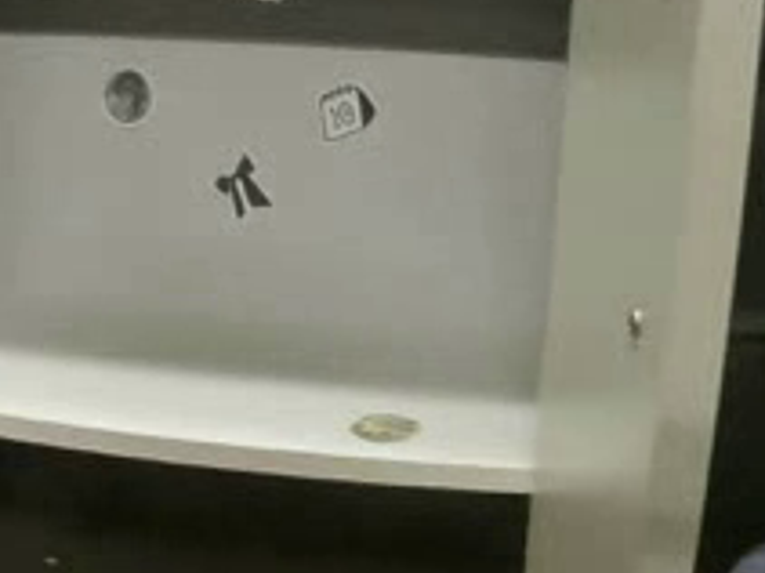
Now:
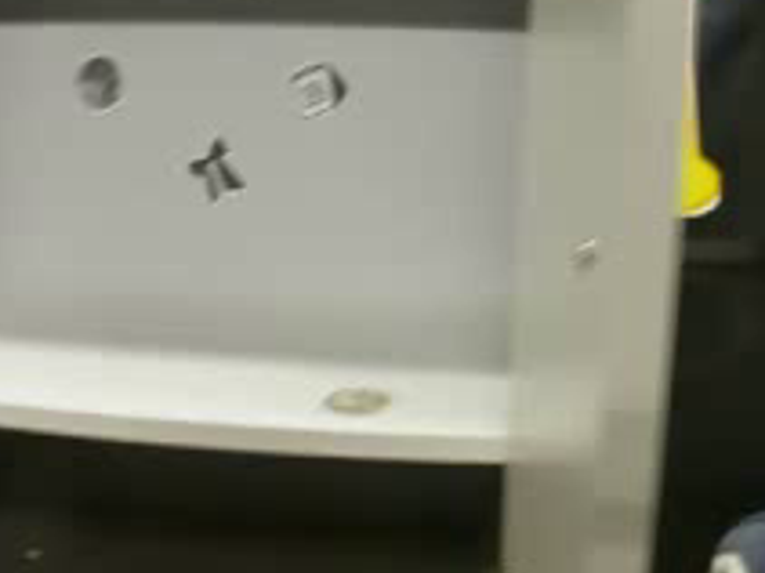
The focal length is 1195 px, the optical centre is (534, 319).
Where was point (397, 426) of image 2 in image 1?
[423, 453]
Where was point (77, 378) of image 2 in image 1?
[101, 396]
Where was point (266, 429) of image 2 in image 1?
[289, 453]
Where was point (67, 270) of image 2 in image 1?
[90, 282]
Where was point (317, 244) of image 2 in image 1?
[341, 265]
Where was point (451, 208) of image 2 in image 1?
[474, 234]
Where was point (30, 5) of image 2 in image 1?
[59, 16]
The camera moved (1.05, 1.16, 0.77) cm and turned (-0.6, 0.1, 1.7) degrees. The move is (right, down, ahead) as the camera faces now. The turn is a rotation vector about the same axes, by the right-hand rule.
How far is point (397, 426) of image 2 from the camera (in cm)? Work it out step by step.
Match in image 1: (423, 453)
Lens distortion: too large to triangulate
Depth by eye ≈ 55.8 cm
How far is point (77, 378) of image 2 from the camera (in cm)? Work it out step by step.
Match in image 1: (101, 396)
Lens distortion: too large to triangulate
Depth by eye ≈ 60.3 cm
